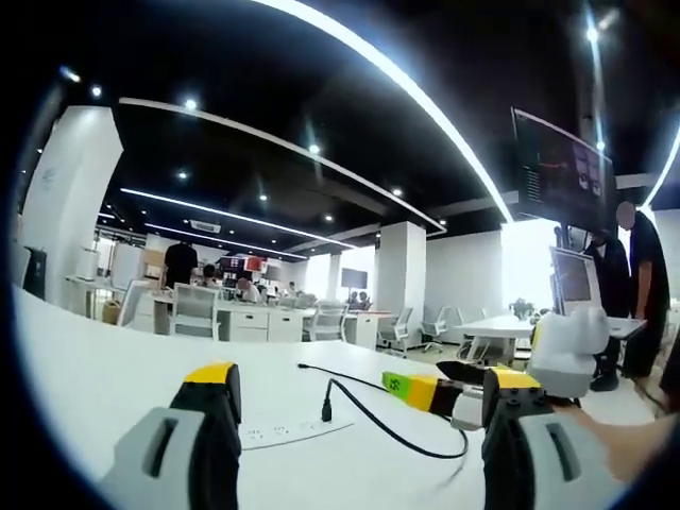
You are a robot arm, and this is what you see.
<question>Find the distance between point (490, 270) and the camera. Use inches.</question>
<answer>171.3 inches</answer>
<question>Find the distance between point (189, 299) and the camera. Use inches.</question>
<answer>60.4 inches</answer>
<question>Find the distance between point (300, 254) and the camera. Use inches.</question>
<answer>250.7 inches</answer>
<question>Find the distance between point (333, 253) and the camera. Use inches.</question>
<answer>264.5 inches</answer>
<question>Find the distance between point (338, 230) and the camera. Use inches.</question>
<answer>239.6 inches</answer>
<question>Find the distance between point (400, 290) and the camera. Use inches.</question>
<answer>168.4 inches</answer>
